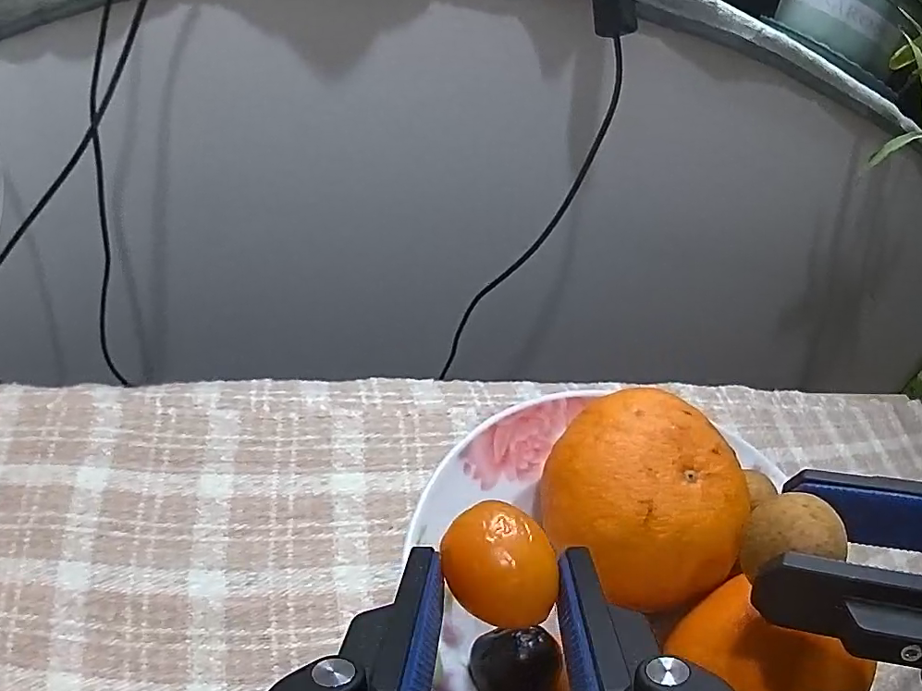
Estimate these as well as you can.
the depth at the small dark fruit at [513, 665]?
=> Its depth is about 13.3 cm.
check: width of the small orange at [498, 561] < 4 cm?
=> yes
